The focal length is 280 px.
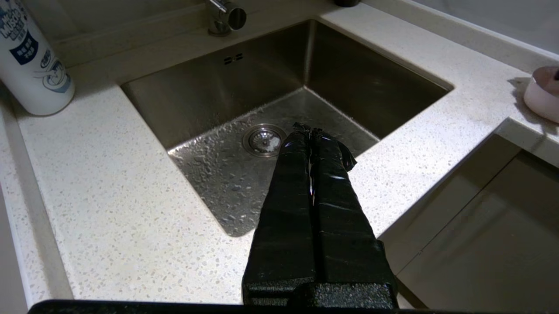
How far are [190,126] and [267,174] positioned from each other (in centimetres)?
22.2

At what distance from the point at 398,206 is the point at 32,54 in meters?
0.547

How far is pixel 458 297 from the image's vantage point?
84.1 centimetres

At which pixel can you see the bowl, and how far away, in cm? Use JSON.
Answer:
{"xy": [543, 93], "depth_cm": 46.4}

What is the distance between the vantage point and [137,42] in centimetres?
59.4

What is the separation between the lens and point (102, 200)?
1.163ft

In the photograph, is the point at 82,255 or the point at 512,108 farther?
the point at 512,108

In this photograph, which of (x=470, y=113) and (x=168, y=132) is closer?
(x=470, y=113)

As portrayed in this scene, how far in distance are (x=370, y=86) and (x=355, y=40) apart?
0.114 meters

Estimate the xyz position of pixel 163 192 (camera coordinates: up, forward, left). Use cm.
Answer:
(-3.8, 36.3, 14.8)

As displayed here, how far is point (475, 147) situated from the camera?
43.9cm

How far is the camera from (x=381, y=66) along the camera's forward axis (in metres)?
0.647

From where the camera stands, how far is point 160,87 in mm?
581

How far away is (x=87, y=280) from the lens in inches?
11.49

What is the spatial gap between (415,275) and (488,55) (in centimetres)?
70.3

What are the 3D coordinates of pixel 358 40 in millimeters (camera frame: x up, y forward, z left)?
(287, 665, -186)

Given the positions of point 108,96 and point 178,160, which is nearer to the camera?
point 108,96

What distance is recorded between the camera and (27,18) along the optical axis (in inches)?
15.60
